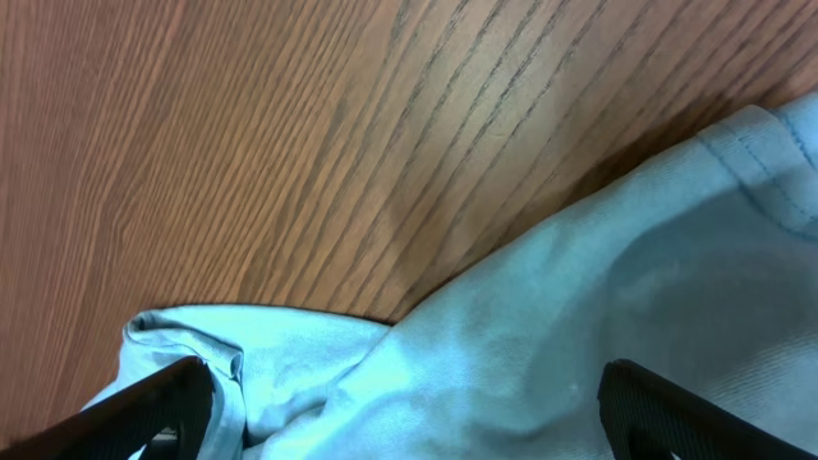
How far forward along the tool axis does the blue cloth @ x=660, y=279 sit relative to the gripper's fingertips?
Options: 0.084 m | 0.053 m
0.053 m
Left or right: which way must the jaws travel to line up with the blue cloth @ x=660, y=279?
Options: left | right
right
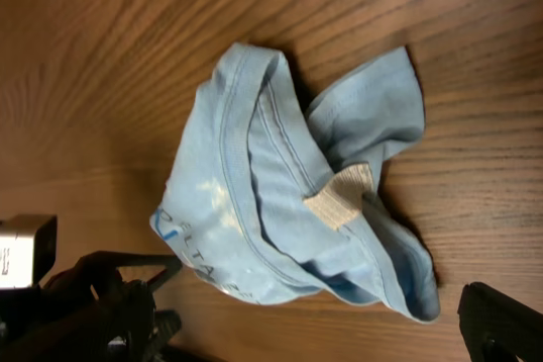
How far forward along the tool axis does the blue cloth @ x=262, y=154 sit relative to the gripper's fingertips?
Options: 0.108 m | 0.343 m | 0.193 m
0.108 m
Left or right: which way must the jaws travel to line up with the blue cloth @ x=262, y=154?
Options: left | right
left
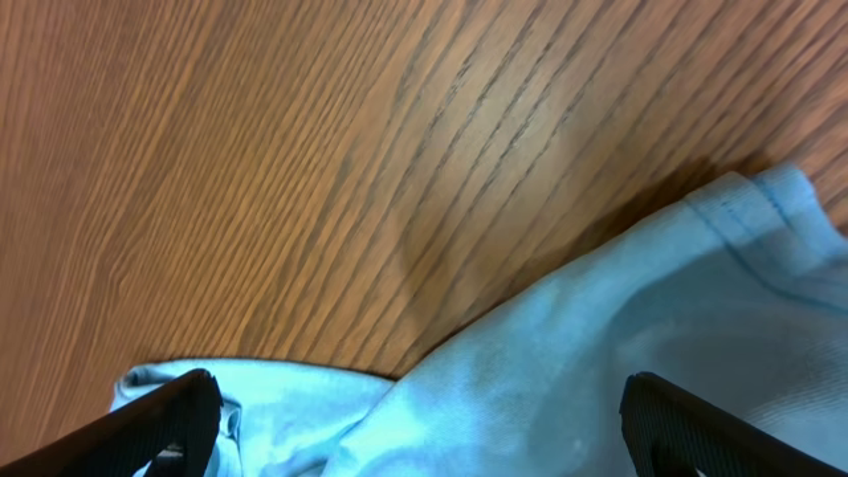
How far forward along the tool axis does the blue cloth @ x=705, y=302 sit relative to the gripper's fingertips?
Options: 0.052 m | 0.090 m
0.052 m
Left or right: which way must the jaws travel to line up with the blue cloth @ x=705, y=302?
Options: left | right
right
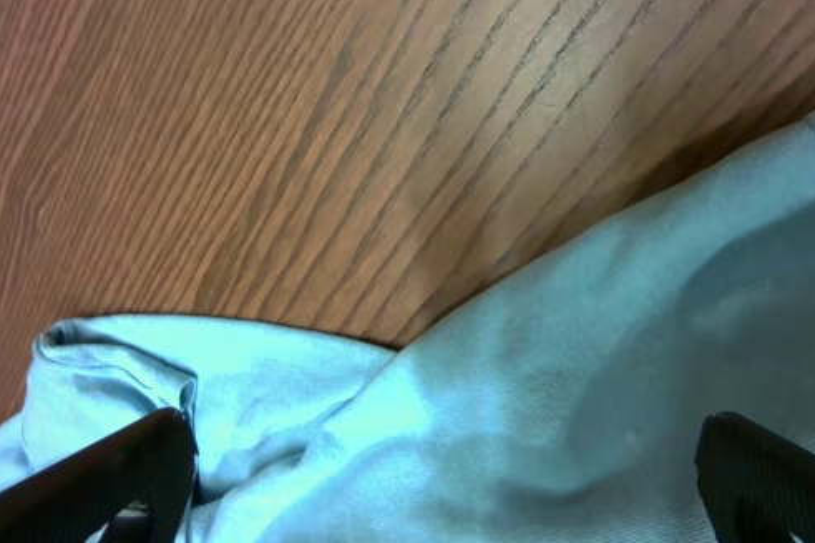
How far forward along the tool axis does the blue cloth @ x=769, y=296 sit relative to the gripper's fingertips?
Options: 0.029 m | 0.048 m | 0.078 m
0.048 m
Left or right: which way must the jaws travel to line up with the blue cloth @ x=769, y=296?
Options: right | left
right
